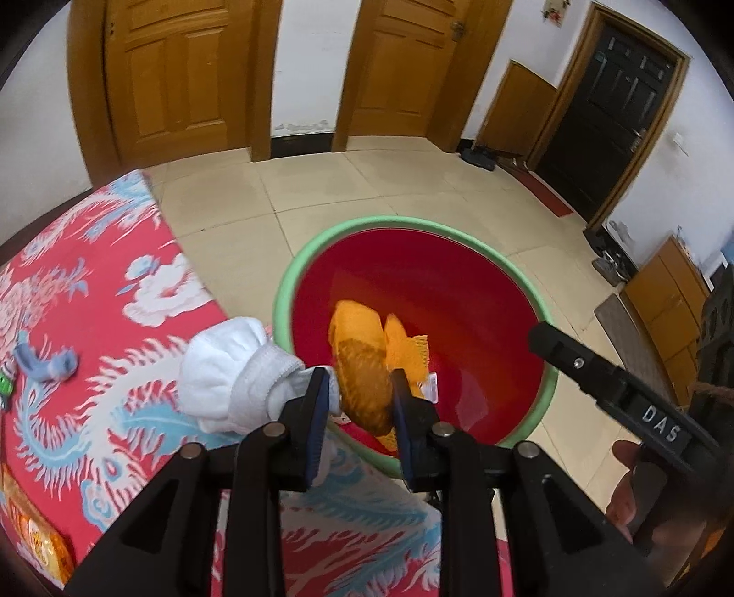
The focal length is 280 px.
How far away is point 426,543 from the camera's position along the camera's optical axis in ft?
0.338

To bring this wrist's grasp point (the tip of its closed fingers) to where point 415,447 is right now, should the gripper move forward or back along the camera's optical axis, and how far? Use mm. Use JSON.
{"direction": "back", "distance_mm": 57}

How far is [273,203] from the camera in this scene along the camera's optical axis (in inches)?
42.65

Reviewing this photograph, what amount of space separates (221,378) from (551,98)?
2776mm

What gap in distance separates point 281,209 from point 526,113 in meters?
2.090

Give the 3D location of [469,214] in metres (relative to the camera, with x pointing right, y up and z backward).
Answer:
(0.545, 0.460, -1.325)

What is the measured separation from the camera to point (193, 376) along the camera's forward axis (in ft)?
0.366

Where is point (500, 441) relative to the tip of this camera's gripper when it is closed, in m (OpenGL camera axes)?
(0.100, -0.065, -0.040)

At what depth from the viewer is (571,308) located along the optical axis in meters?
1.100

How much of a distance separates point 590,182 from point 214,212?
9.045 ft

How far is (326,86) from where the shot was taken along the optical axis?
1070 millimetres

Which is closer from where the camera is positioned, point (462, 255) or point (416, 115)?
point (462, 255)

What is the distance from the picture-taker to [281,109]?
42.69 inches

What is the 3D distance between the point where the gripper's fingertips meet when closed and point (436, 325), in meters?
0.284

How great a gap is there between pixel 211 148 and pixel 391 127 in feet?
3.902

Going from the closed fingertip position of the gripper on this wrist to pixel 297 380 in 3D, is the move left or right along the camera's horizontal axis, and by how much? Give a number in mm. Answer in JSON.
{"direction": "left", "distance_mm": 27}

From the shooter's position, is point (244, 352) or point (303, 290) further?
point (303, 290)

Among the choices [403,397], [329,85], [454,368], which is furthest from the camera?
[329,85]

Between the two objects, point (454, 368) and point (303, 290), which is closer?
point (303, 290)

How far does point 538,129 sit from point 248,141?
2.325 meters

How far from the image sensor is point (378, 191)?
4.159 ft

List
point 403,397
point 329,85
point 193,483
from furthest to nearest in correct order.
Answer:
point 329,85, point 403,397, point 193,483

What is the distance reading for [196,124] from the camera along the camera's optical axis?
42.68 inches

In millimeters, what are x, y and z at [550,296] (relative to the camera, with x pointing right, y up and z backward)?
(870, 33, -1105)

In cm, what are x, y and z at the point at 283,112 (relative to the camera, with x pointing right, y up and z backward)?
(-39.0, 92.8, -110.2)

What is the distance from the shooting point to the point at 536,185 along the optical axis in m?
1.878

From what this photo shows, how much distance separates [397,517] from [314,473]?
0.250 feet
